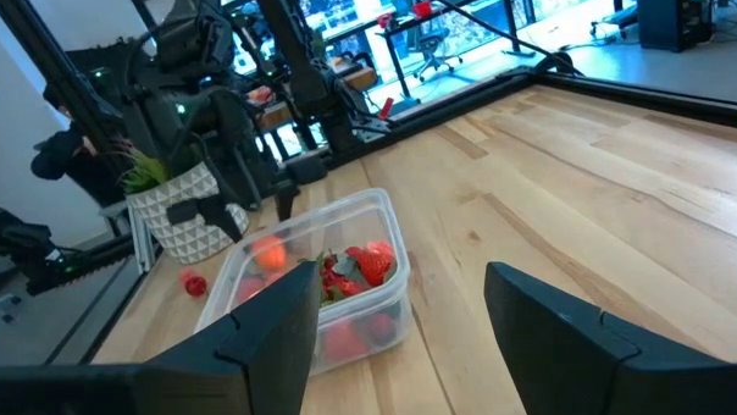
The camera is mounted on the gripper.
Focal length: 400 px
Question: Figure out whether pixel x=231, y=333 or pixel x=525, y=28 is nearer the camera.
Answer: Pixel x=231, y=333, I think.

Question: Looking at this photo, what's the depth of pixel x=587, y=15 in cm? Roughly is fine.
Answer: It's 376 centimeters away.

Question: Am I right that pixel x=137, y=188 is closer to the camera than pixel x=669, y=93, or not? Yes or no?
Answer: no

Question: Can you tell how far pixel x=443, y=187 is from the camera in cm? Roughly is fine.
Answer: Close to 51 centimeters.

